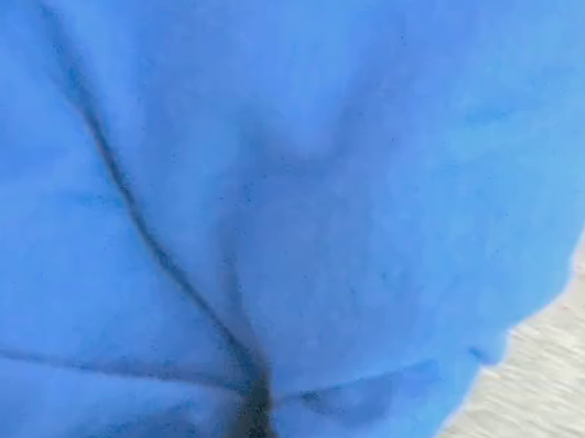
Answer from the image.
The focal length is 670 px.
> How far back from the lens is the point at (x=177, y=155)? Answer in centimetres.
about 10.4 cm
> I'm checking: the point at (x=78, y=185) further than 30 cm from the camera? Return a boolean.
false
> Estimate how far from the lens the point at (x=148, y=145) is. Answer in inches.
about 4.3 in
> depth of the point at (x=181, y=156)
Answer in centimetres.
about 10.4 cm
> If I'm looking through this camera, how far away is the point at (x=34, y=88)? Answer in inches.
about 4.5 in
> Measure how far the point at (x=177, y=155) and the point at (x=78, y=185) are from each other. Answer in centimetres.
about 2.0 cm
